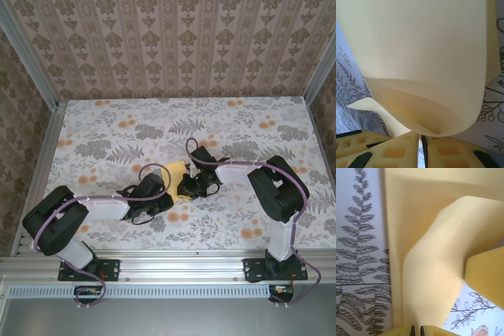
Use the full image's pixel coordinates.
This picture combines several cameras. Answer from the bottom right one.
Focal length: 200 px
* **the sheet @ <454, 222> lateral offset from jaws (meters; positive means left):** -0.017
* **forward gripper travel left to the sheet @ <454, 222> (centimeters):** 2.6
